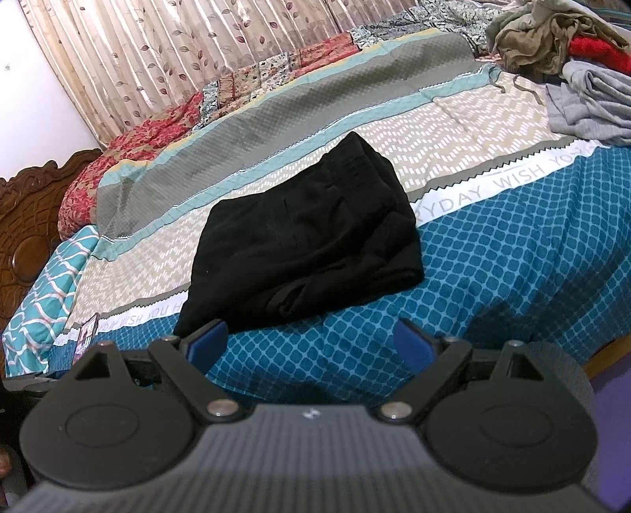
Depth reading at the spot at x=290, y=304? -> 23.8 centimetres.
Depth reading at the spot at x=208, y=234? -> 37.8 centimetres.
Depth reading at the spot at x=441, y=375? -> 6.8 centimetres.
Depth reading at the spot at x=118, y=276? -> 59.5 centimetres.
